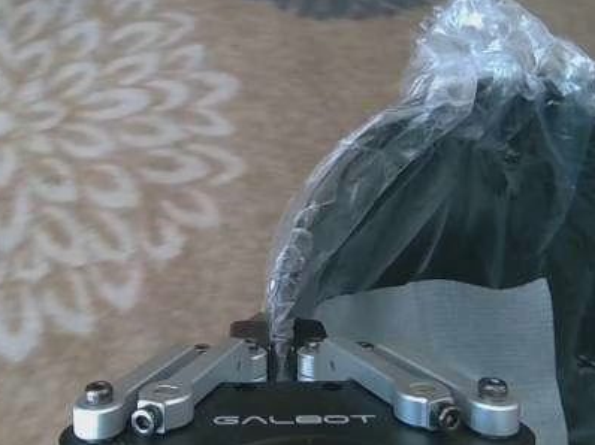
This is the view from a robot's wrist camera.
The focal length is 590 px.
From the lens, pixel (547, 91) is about 22 centimeters away.
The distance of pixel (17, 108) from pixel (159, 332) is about 26 centimeters.
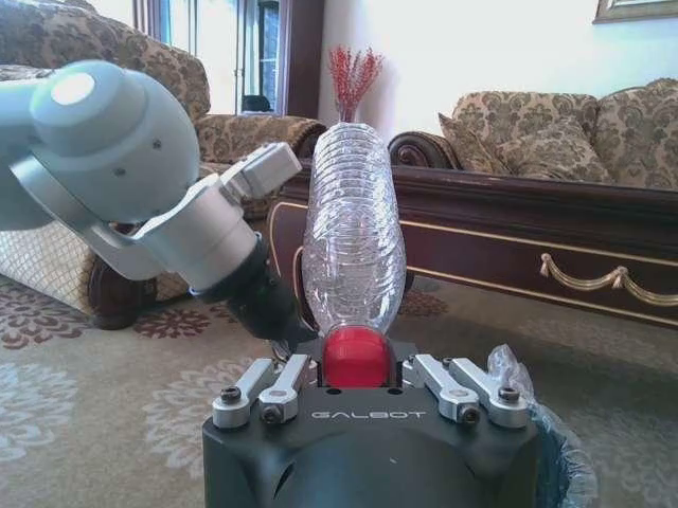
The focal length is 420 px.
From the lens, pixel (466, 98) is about 243 centimeters away.
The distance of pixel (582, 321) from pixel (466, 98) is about 148 centimeters.
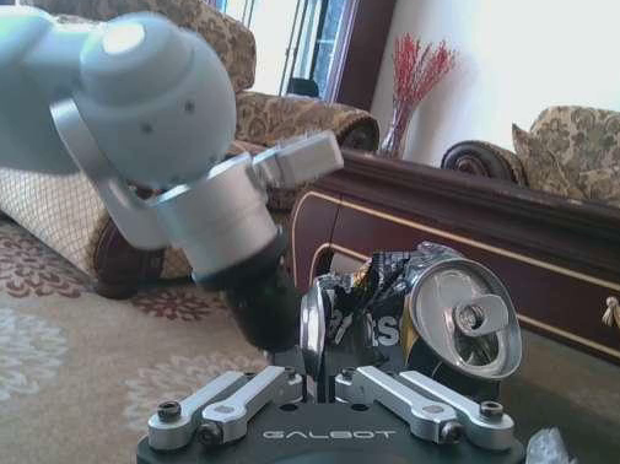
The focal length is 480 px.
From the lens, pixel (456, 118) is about 303 centimeters away.
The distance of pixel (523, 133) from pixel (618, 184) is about 43 centimeters.
